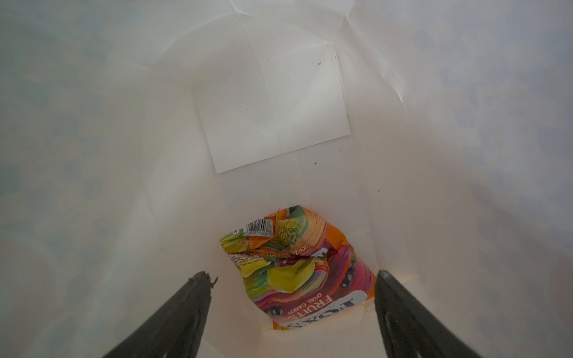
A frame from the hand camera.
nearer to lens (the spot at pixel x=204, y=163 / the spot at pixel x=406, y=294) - the spot at pixel x=406, y=294
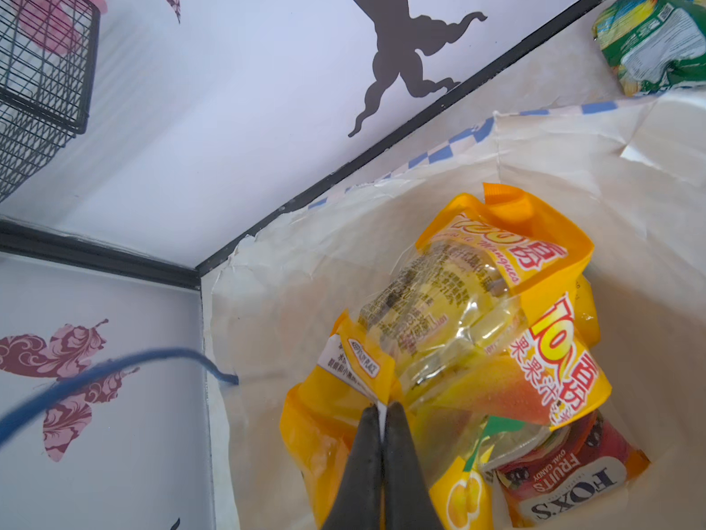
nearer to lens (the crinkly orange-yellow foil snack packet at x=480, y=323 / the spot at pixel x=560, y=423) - the crinkly orange-yellow foil snack packet at x=480, y=323
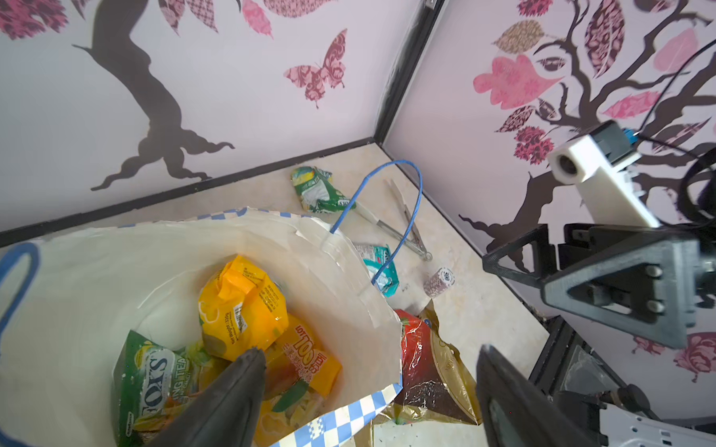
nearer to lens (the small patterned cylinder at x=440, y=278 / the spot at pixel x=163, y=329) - the spot at pixel x=163, y=329
